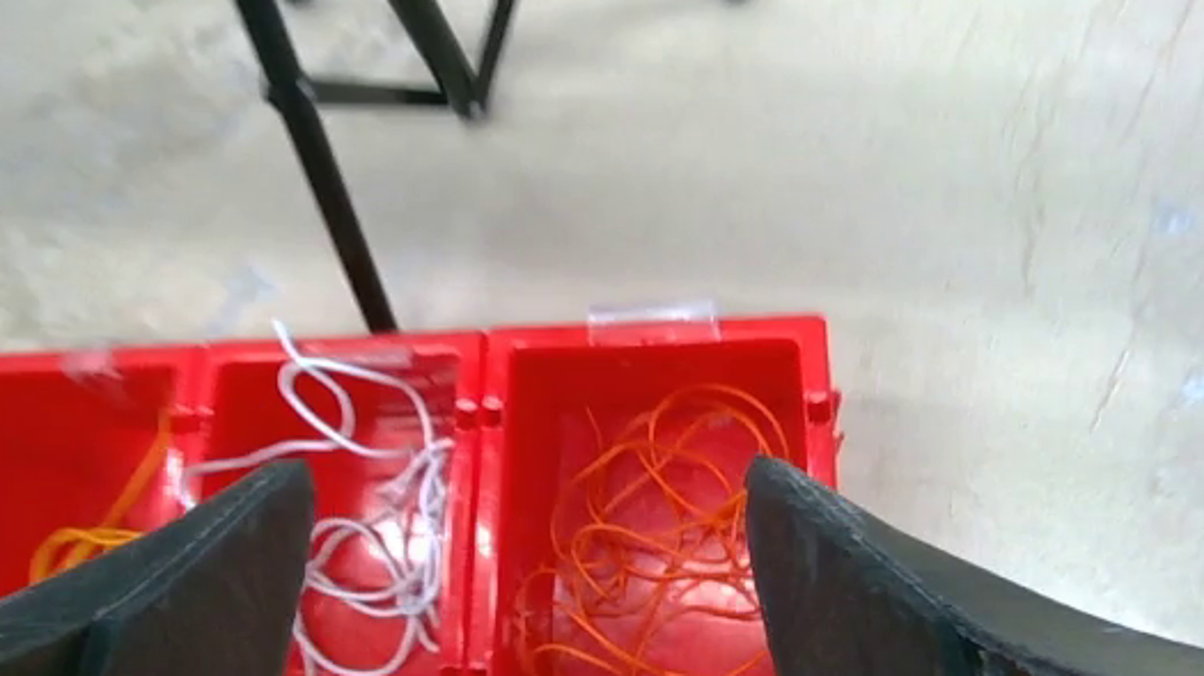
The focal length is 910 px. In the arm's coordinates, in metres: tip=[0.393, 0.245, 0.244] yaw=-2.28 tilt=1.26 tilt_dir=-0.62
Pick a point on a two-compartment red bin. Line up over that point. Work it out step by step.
Two-compartment red bin: at (44, 443)
Where the gripper would land: (686, 621)
Offset right in the image ≈ -0.275 m
Offset up in the image ≈ 0.078 m
Image right, in the arm's axes = (cos(yaw), sin(yaw)) = (cos(-2.28), sin(-2.28)) = (-0.651, -0.759)
Image up, in the arm's axes = (-sin(yaw), cos(yaw)) = (0.759, -0.651)
Move = offset right × image right + offset up × image up = -0.275 × (-0.651, -0.759) + 0.078 × (0.759, -0.651) = (0.238, 0.158) m
New position = tip + move = (0.393, 0.245) + (0.238, 0.158) = (0.631, 0.403) m
Length of the move = √(0.238² + 0.158²) = 0.286 m
Lined up before the move (within 0.02 m)? 0.286 ≥ 0.02, so no
